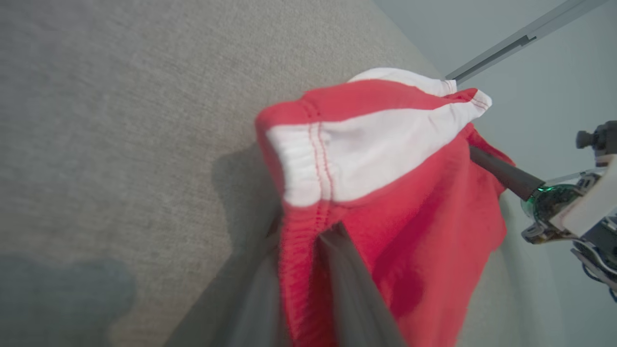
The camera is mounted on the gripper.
Q1. Looking at this photo, what's the depth of point (181, 133) (cm)? A rough figure will do.
A1. 9 cm.

Q2. Looking at this photo, what's the depth of point (188, 13) (cm)? A rough figure will do.
A2. 10 cm.

Q3. Looking at this photo, what's the depth of point (361, 20) (cm)? A rough figure will do.
A3. 23 cm.

Q4. Looking at this photo, what's the depth of point (220, 177) (cm)? A rough figure will do.
A4. 9 cm.

